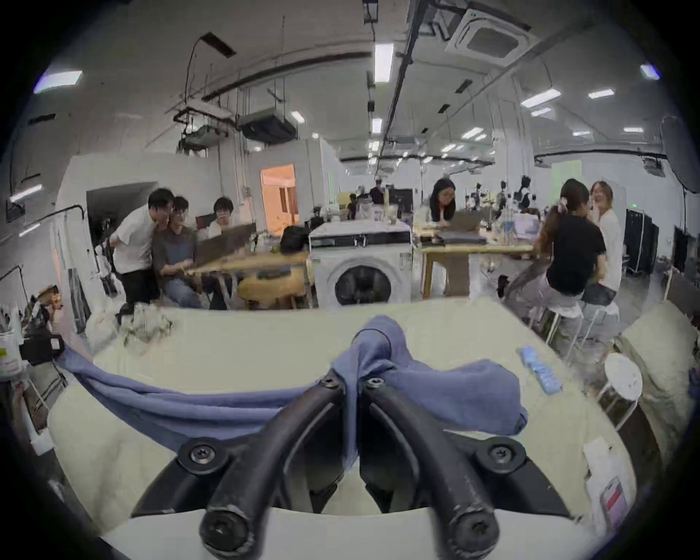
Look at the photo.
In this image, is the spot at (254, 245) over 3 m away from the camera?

no

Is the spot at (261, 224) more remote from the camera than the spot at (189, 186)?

yes

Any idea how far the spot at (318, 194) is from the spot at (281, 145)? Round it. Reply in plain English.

Approximately 1.9 m.

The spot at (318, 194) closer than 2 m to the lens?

no

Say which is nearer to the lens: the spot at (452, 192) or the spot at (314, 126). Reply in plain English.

The spot at (452, 192), I think.

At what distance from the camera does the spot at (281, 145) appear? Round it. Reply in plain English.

Depth: 5.0 m.

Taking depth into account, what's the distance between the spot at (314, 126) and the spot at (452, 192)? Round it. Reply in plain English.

Around 6.4 m, point to point.

